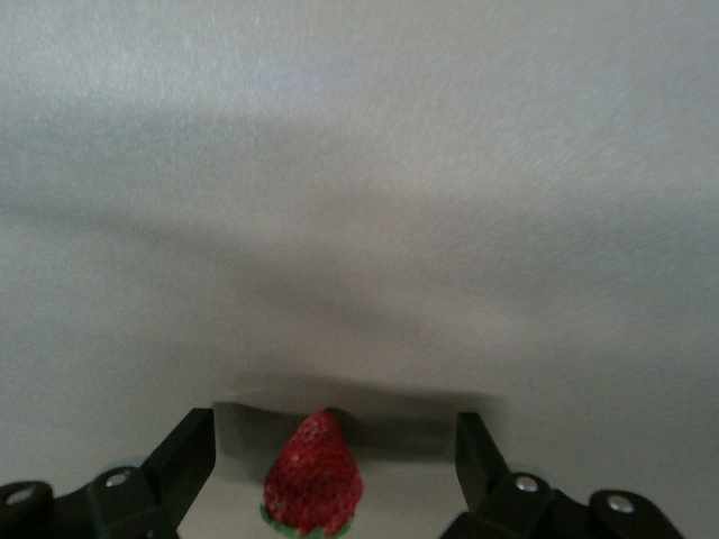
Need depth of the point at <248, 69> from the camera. Somewhere near 4.8 in.
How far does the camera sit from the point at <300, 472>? Depth: 5.2 in.
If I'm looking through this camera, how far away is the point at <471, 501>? Its depth is about 5.1 in.
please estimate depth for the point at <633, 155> I'd say 4.8 in.
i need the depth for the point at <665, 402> The depth is 5.5 in.
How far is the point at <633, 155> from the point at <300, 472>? The distance is about 5.3 in.
